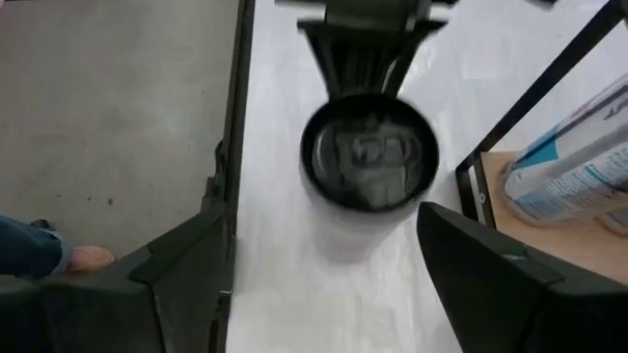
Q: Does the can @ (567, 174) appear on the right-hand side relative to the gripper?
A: yes
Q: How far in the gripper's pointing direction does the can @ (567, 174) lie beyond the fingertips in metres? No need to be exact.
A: ~0.06m
